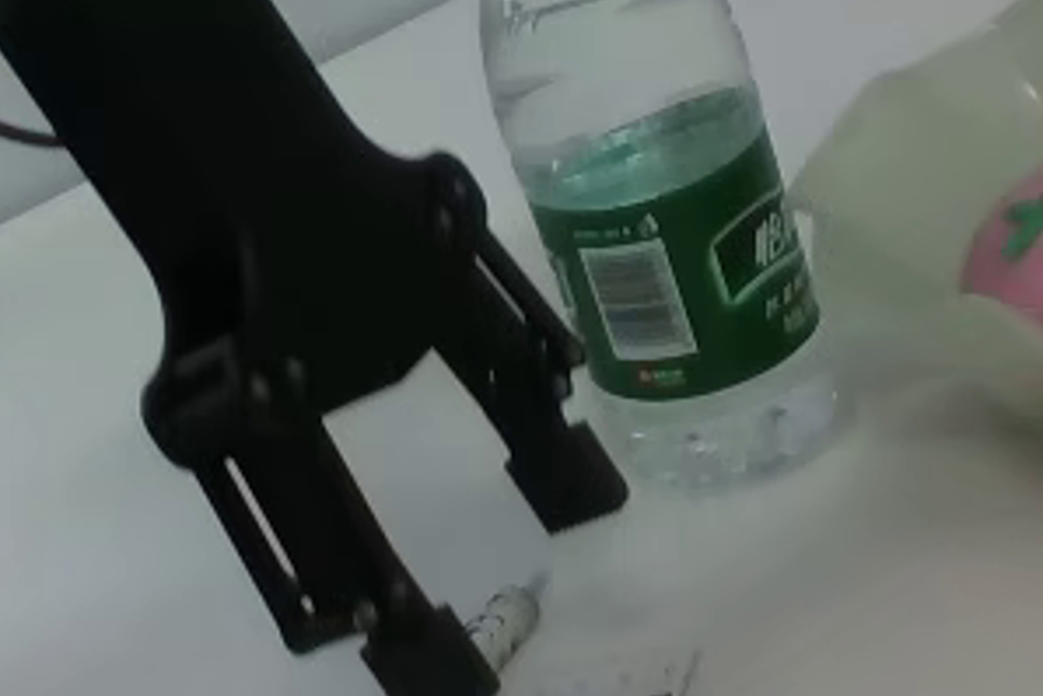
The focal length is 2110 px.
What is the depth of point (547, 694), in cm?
46.7
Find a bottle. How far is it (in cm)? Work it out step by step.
Pixel: (642, 183)
Edge pixels: (514, 158), (755, 84)
Size in the image = √((755 − 514)² + (158 − 84)²) = 252 px
Real size ≈ 5.8 cm
Depth = focal length × real size / size in the image = 2110 × 5.8 / 252 = 48.6 cm
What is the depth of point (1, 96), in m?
0.892
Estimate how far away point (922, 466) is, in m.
0.498
